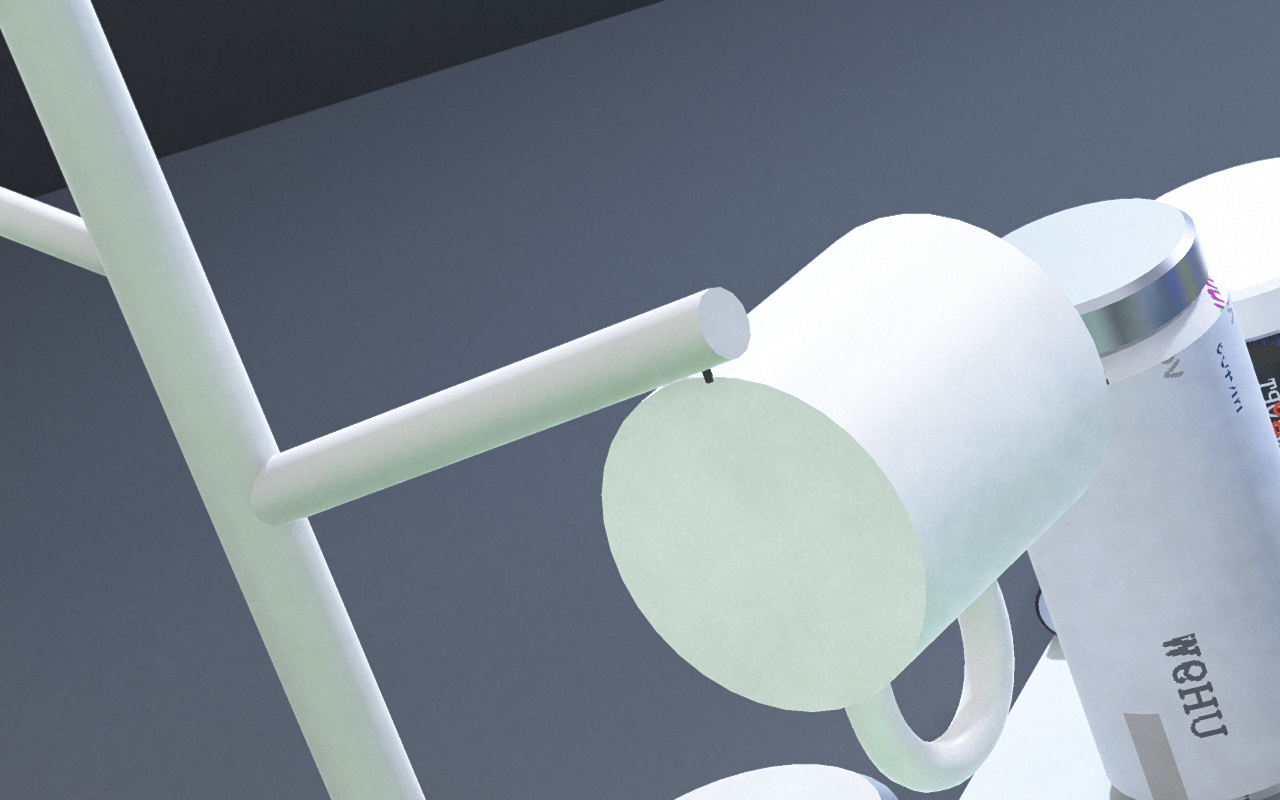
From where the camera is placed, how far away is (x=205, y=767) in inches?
55.56

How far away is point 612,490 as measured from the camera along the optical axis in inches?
36.50

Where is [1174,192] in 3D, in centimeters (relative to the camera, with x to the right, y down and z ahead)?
(14.3, -5.5, 129.2)

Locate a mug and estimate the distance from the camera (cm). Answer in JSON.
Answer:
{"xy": [864, 482], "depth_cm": 89.3}

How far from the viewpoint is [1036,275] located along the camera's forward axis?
3.095ft

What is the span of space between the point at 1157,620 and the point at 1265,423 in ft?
0.179

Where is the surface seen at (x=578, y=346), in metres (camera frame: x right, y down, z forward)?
(-0.012, -0.010, 0.911)

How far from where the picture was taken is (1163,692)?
1.174 meters

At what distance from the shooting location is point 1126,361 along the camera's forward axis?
113.9cm

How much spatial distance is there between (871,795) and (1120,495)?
0.100m

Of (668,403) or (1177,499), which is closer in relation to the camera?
(668,403)

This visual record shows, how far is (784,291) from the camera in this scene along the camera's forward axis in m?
0.939

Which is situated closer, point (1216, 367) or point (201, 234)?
point (1216, 367)

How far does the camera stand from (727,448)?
2.976 feet

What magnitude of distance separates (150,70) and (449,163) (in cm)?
16.3

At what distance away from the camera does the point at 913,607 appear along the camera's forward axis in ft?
2.952

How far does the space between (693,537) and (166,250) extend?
0.121 metres
